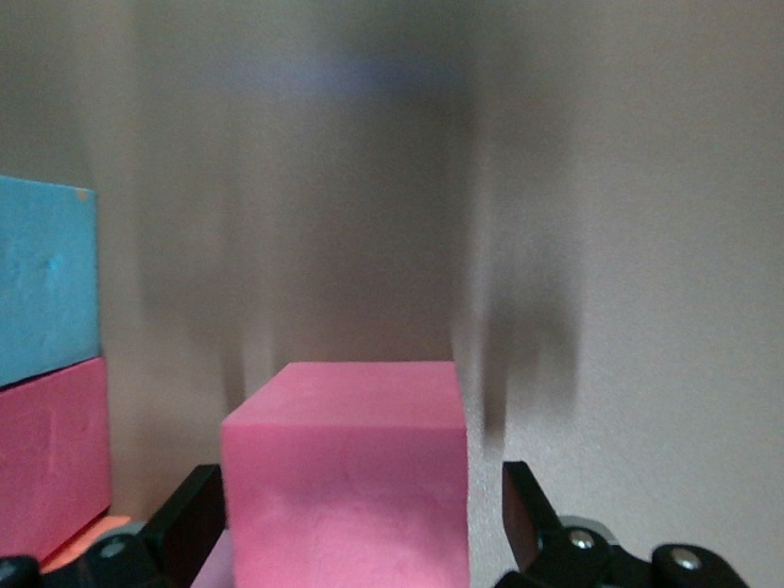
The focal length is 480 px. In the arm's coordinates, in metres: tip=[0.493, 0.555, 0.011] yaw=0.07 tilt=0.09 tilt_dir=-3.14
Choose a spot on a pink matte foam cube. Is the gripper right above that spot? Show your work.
Pink matte foam cube: at (349, 473)
Spot straight below the gripper: (363, 468)
Error right in the picture ≈ 0.005 m (measured parallel to the ground, though from here the point appears left of the landing spot)
Error up in the picture ≈ 0.025 m
Picture right, in the arm's axes = (cos(yaw), sin(yaw)) = (cos(0.07), sin(0.07)) = (0.998, 0.070)
Picture up, in the arm's axes = (-sin(yaw), cos(yaw)) = (-0.070, 0.998)
Move = error right · picture right + error up · picture up = 0.005 · (0.998, 0.070) + 0.025 · (-0.070, 0.998) = (0.003, 0.025) m
New position = tip + move = (0.493, 0.555) + (0.003, 0.025) = (0.496, 0.580) m
Distance to move = √(0.003² + 0.025²) = 0.025 m
Lined up (within 0.02 m)? 0.025 ≥ 0.02, so no
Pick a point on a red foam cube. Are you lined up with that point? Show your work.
Red foam cube: at (50, 453)
Spot straight below the gripper: (363, 468)
Error right in the picture ≈ -0.100 m
Error up in the picture ≈ 0.011 m
Picture right, in the arm's axes = (cos(yaw), sin(yaw)) = (cos(0.07), sin(0.07)) = (0.998, 0.070)
Picture up, in the arm's axes = (-sin(yaw), cos(yaw)) = (-0.070, 0.998)
Move = error right · picture right + error up · picture up = -0.100 · (0.998, 0.070) + 0.011 · (-0.070, 0.998) = (-0.101, 0.004) m
New position = tip + move = (0.493, 0.555) + (-0.101, 0.004) = (0.392, 0.559) m
Distance to move = √((-0.101)² + 0.004²) = 0.101 m
Lined up (within 0.02 m)? 0.101 ≥ 0.02, so no
